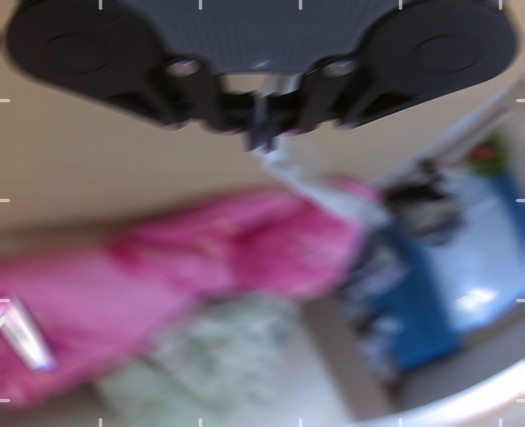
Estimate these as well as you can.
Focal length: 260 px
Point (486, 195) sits 6.0 ft from the camera.
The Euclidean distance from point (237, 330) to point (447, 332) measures 7.9 ft.
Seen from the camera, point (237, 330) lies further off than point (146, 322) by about 0.8 ft.
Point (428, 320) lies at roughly 6.8 ft from the camera.
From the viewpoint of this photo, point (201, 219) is 2.0 ft away.
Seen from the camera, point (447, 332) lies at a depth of 6.4 ft.
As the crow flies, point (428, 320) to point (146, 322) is 8.5 ft.
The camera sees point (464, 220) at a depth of 5.6 ft.
